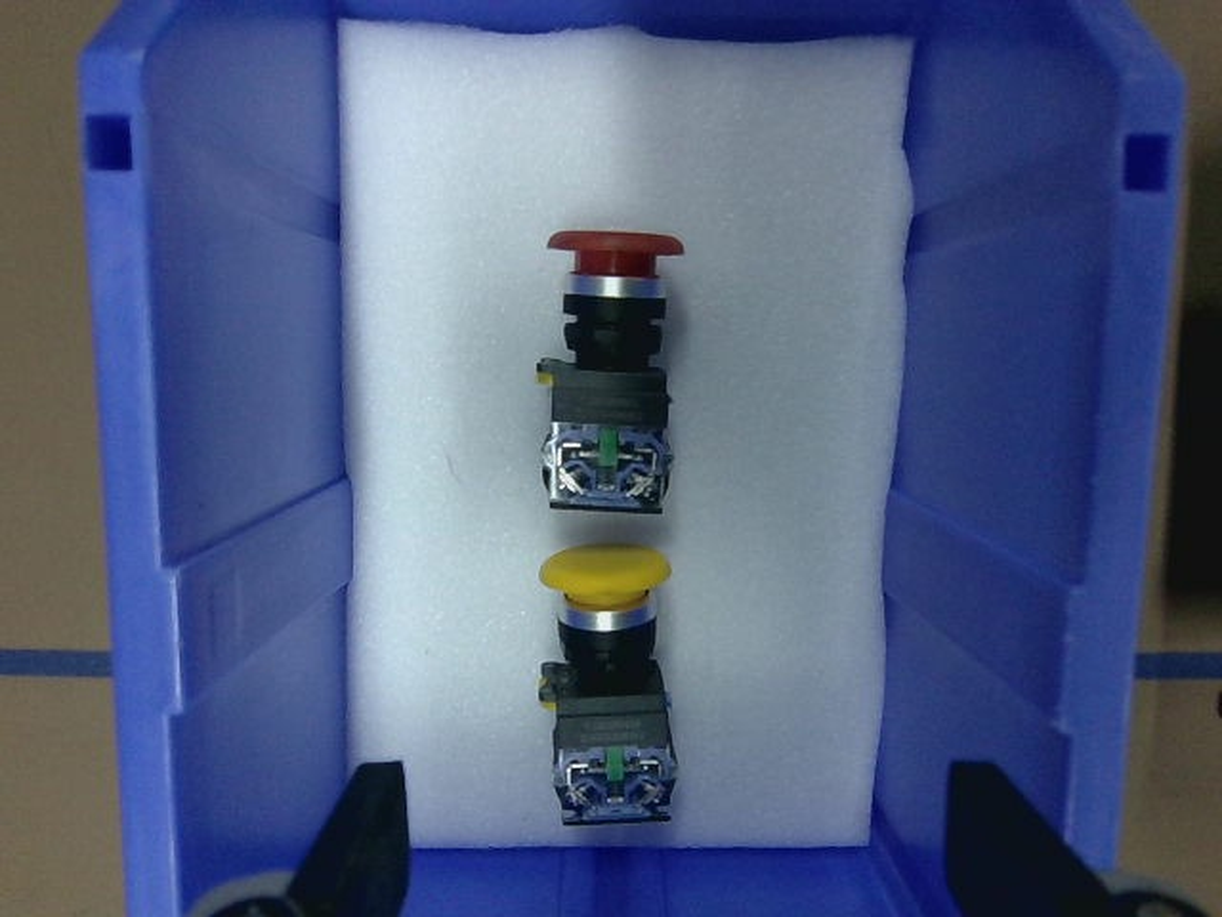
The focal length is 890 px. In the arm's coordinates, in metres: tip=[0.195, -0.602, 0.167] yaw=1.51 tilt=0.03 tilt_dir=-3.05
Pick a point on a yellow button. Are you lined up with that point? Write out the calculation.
Yellow button: at (608, 577)
Going straight down, the gripper lands at: (662, 629)
Error right in the image ≈ -0.015 m
Error up in the image ≈ 0.017 m
Image right, in the arm's axes = (cos(yaw), sin(yaw)) = (cos(1.51), sin(1.51)) = (0.061, 0.998)
Image up, in the arm's axes = (-sin(yaw), cos(yaw)) = (-0.998, 0.061)
Move = error right × image right + error up × image up = -0.015 × (0.061, 0.998) + 0.017 × (-0.998, 0.061) = (-0.018, -0.014) m
Target = tip + move = (0.195, -0.602) + (-0.018, -0.014) = (0.177, -0.616) m
Length of the move = √((-0.018)² + (-0.014)²) = 0.023 m
Lined up (within 0.02 m)? 0.023 ≥ 0.02, so no
